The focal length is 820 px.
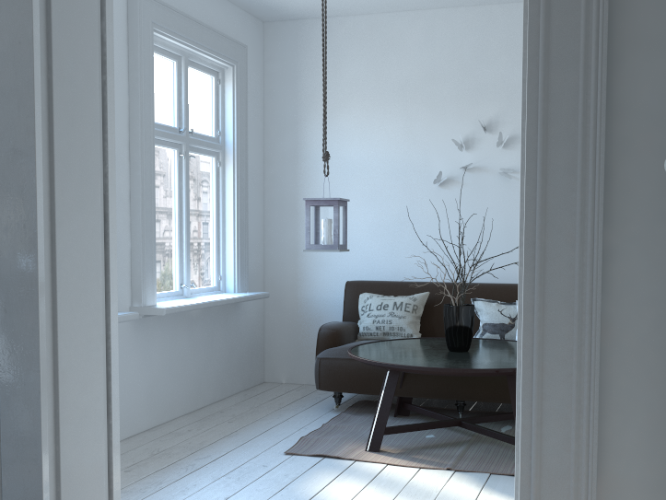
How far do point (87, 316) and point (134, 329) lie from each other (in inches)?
92.1

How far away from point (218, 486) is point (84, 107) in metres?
2.00

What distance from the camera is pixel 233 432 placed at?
481 cm

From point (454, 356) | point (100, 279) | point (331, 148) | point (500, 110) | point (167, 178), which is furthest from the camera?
point (331, 148)

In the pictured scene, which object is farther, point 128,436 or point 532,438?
point 128,436

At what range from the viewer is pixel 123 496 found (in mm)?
3606

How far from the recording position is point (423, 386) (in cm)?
505

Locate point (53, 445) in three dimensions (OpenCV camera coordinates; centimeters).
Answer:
(-79, 56, 233)

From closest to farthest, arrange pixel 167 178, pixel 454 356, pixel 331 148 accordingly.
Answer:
pixel 454 356 → pixel 167 178 → pixel 331 148

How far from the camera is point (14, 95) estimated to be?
2253 millimetres

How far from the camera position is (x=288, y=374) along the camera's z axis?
642cm

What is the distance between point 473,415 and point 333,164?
222 cm

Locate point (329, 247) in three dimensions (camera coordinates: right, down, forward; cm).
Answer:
(-2, -2, 484)

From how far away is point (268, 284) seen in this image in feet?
21.2

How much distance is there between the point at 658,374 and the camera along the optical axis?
1.81 m

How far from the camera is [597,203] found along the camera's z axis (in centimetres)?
180

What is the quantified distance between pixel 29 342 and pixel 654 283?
64.0 inches

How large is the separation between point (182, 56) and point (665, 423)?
426 cm

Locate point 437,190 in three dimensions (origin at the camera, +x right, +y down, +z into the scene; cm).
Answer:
(77, -44, 601)

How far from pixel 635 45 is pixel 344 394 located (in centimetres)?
444

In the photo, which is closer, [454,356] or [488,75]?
[454,356]

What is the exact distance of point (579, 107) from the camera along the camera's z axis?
181 cm

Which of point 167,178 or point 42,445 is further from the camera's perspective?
point 167,178
